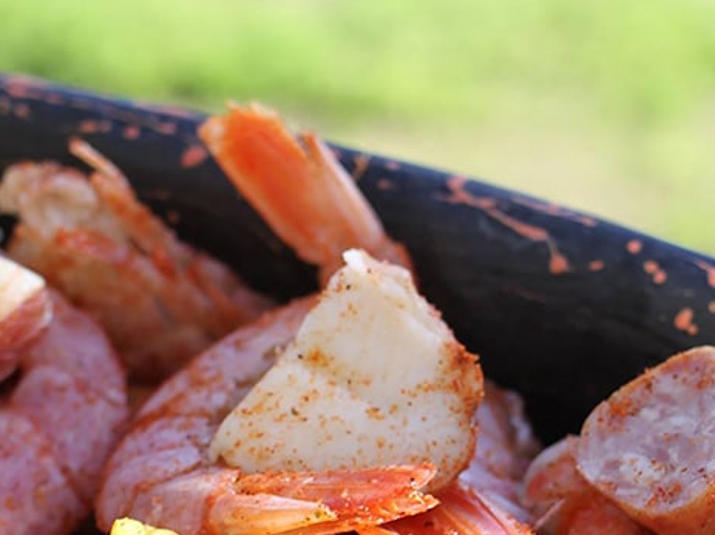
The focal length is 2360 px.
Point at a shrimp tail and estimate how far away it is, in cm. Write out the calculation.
Position in the image: (318, 501)
Edges: (209, 515), (434, 475)
Span in the image = √((434 − 209)² + (515 − 475)²) = 229 px
True span ≈ 3.3 cm
Distance from the camera = focal length × true span ÷ span in the image = 2360 × 3.3 ÷ 229 = 34.0 cm
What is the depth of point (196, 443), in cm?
36.8
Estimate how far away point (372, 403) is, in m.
0.361
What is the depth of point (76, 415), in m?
0.386
